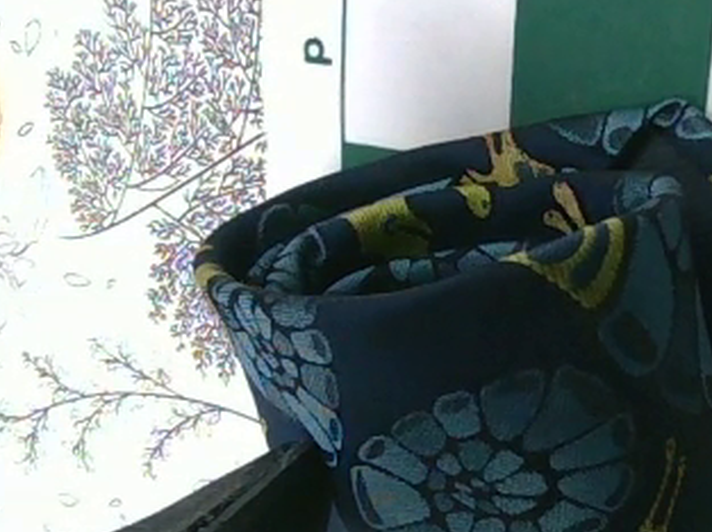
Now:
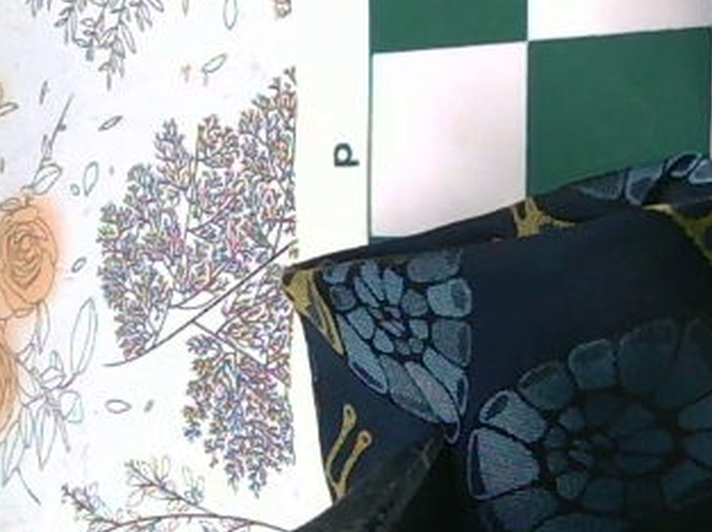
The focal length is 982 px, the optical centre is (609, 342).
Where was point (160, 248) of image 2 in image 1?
[114, 123]
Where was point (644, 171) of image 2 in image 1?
[625, 118]
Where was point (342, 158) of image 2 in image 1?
[313, 53]
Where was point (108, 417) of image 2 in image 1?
[67, 289]
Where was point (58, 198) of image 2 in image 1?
out of view
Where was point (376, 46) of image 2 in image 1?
out of view
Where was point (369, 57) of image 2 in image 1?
out of view
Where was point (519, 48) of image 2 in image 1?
out of view
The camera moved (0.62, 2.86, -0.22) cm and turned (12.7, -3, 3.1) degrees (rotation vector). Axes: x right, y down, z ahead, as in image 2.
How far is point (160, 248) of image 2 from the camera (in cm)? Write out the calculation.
In image 1: (114, 123)
Lens distortion: small
Corrected for the turn = (114, 123) rotated by (-12.7, 3, -3.1) degrees = (182, 371)
Disparity in y = 371 - 248 = 123 px
Pixels from centre = 371 - 342 = 29 px
Depth = (focal length × move down - pixels from centre × move ahead) / disparity = (982 × 2.86 - 29 × (-0.22)) / 123 = (2808.52 - (-6.38)) / 123 = 2814.9 / 123 = 22.9 cm
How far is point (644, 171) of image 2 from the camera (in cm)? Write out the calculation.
In image 1: (625, 118)
Lens distortion: small
Corrected for the turn = (625, 118) rotated by (-12.7, 3, -3.1) degrees = (670, 337)
Disparity in y = 337 - 171 = 166 px
Pixels from centre = 337 - 342 = -5 px
Depth = (focal length × move down - pixels from centre × move ahead) / disparity = (982 × 2.86 - (-5) × (-0.22)) / 166 = (2808.52 - 1.1) / 166 = 2807.42 / 166 = 16.9 cm
